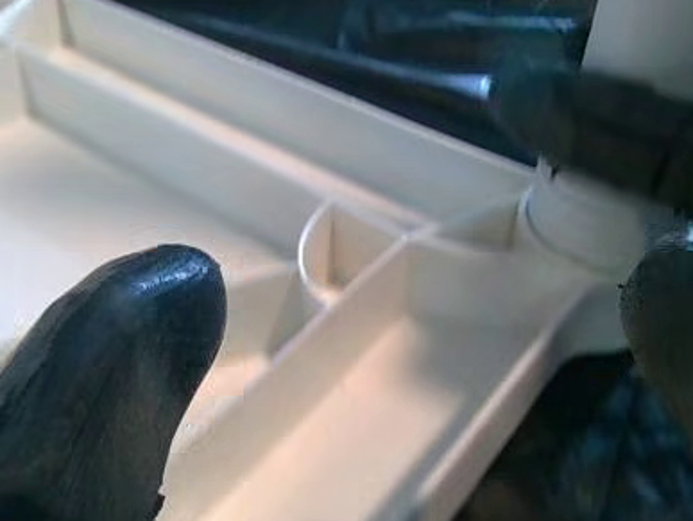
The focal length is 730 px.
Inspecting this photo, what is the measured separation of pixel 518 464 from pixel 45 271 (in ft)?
0.516

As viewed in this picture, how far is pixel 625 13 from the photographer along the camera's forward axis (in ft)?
0.554

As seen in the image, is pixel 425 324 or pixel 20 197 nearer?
pixel 425 324

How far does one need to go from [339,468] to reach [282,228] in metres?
0.087

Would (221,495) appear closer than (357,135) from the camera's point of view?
Yes

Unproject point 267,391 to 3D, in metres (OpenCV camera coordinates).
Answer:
(-0.019, 0.032, 0.183)

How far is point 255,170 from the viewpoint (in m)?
0.240

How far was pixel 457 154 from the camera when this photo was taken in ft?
0.787

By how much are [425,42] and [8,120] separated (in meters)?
0.188

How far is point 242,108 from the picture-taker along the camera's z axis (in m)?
0.290

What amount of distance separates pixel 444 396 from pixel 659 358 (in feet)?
0.357

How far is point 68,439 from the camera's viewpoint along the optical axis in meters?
0.065

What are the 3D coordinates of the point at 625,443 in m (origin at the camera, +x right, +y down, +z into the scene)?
(0.076, 0.049, 0.197)

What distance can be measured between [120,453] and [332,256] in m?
0.158

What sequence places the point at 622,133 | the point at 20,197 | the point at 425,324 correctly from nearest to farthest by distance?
the point at 622,133, the point at 425,324, the point at 20,197

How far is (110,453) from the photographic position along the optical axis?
0.072 meters

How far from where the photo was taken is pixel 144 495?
0.271 feet

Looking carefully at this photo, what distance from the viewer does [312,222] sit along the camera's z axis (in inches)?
8.76

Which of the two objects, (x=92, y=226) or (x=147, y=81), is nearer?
(x=92, y=226)

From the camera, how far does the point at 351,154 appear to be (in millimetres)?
266

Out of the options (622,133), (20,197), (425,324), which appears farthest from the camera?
(20,197)

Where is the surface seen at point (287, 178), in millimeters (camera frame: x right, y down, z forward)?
(-18, -26, 232)

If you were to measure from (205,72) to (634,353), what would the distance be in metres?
0.235
